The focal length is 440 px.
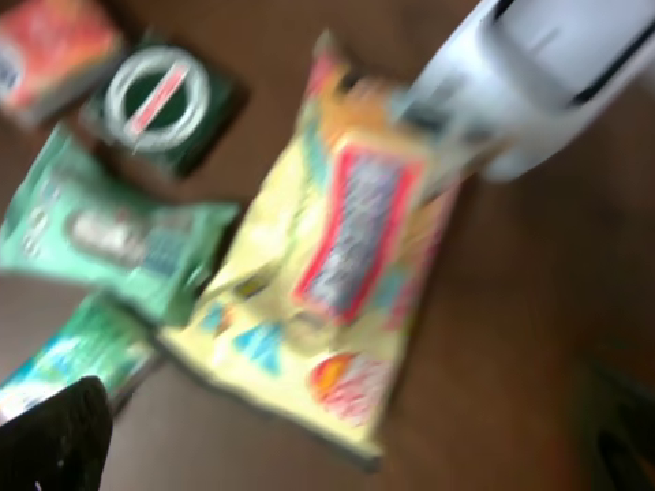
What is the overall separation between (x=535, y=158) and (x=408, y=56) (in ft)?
0.36

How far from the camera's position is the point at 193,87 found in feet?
0.83

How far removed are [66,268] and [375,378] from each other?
16.9 centimetres

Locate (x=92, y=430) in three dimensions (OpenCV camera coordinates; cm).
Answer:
(-4.6, 3.6, 8.5)

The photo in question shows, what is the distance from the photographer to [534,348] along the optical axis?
0.29m

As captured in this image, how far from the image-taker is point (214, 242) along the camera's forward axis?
250 millimetres

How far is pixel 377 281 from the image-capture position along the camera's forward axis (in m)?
0.21

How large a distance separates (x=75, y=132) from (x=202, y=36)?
0.329ft

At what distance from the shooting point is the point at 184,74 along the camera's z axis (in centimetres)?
25.4

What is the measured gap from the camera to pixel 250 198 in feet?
0.91

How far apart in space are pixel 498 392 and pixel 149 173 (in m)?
0.26

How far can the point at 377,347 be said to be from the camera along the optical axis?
7.99 inches

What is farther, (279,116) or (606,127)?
(606,127)

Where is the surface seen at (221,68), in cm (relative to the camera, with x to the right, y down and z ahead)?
(-6.8, -11.4, 28.3)

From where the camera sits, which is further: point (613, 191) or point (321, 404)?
point (613, 191)

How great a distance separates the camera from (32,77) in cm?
23.8
